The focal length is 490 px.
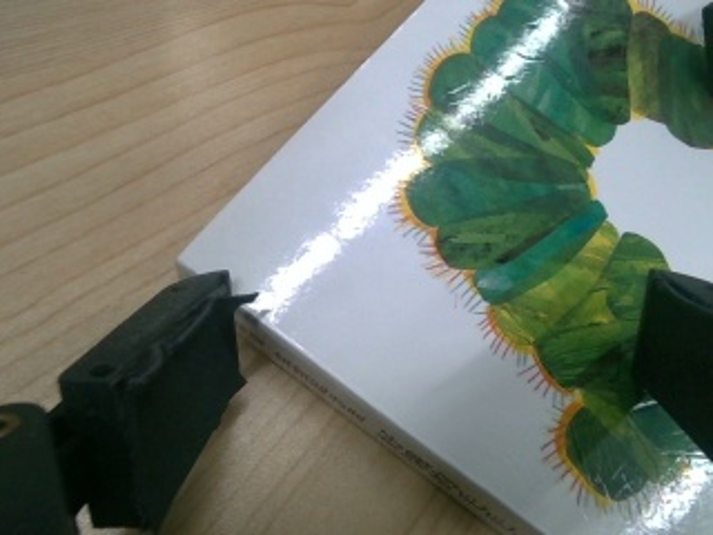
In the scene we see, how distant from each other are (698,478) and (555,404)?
2.8 centimetres

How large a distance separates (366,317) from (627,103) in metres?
0.092

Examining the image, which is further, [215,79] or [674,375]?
[215,79]

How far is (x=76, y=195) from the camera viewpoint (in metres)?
0.123

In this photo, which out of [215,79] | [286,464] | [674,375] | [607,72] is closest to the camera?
[674,375]

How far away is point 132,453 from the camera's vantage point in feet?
0.195

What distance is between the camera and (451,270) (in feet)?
0.310

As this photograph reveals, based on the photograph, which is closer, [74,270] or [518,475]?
[518,475]

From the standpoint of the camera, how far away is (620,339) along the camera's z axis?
95 millimetres

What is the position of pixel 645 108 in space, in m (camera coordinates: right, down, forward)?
(0.078, -0.043, 0.125)

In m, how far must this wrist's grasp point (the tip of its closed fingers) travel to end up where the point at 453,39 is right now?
0.064

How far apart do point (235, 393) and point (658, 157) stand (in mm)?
109

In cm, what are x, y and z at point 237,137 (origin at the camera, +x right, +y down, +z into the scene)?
(-3.4, -3.8, 14.1)

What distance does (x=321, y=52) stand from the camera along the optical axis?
0.548ft

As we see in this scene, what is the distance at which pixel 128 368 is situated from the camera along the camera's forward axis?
0.199ft

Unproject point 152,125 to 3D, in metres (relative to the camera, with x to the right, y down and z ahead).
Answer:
(-0.056, -0.039, 0.137)

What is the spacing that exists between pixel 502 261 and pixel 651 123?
67 mm

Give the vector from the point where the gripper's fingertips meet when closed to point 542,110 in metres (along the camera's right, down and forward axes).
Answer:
(0.030, -0.047, 0.007)

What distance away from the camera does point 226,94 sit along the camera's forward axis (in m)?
0.148

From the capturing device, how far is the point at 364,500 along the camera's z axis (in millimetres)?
101

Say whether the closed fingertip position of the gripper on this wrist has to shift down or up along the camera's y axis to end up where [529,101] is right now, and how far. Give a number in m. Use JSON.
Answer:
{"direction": "up", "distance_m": 0.048}

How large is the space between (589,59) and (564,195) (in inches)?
2.06

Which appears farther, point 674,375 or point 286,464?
point 286,464

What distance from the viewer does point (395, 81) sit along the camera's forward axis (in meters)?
0.110

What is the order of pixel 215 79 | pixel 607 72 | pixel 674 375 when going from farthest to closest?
pixel 215 79 → pixel 607 72 → pixel 674 375

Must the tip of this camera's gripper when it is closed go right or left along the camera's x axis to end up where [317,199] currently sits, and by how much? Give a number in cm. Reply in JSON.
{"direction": "left", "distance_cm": 2.4}

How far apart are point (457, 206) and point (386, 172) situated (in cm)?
1.6
